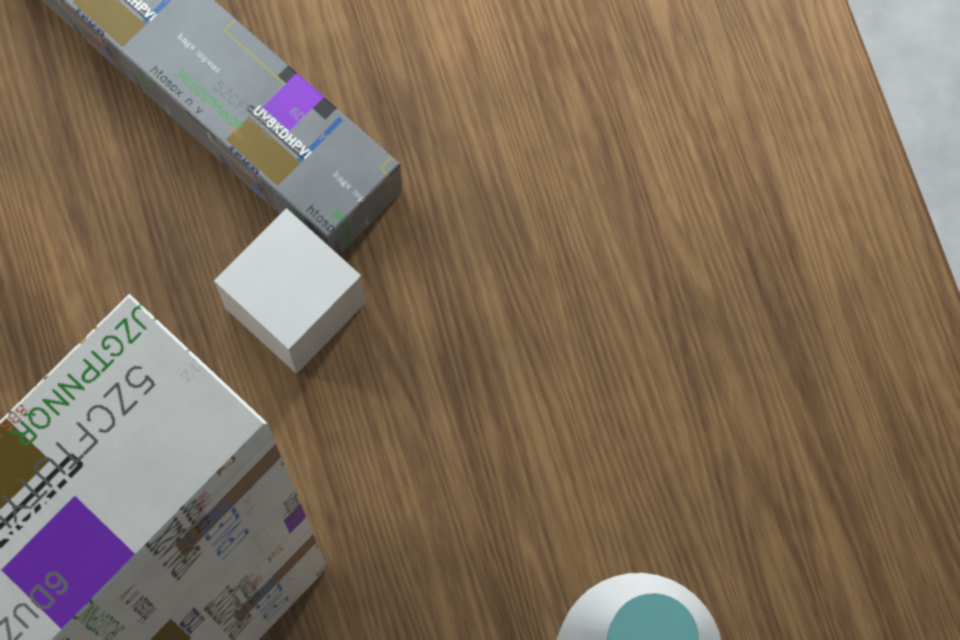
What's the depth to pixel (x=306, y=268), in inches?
Depth: 34.7 in.
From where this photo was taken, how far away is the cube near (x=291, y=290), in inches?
It's roughly 34.6 in from the lens.
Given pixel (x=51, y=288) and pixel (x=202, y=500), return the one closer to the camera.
Pixel (x=202, y=500) is the nearer one.
